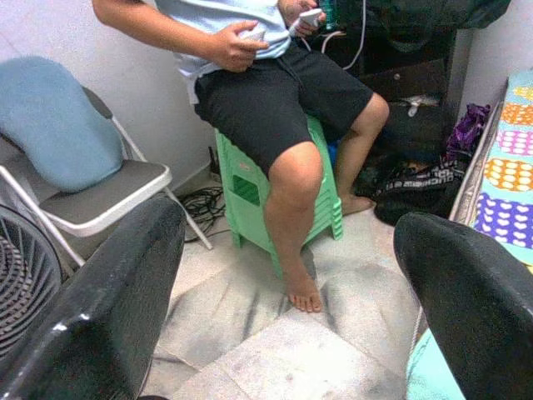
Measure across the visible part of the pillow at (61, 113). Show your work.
Real size ≈ 26.7 cm
Endpoints: (21, 147), (85, 95)
Size in pixels = √((85 - 21)² + (147 - 95)²) = 82 px
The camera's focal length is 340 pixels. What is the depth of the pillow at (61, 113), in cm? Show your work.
Distance = focal length × real size / size in pixels = 340 × 26.7 / 82 = 110.7 cm
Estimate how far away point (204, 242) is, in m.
1.352
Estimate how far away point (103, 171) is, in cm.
117.6
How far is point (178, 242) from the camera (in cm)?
9.7
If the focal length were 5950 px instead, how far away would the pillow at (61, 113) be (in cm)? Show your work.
Distance = focal length × real size / size in pixels = 5950 × 26.7 / 82 = 1937.4 cm
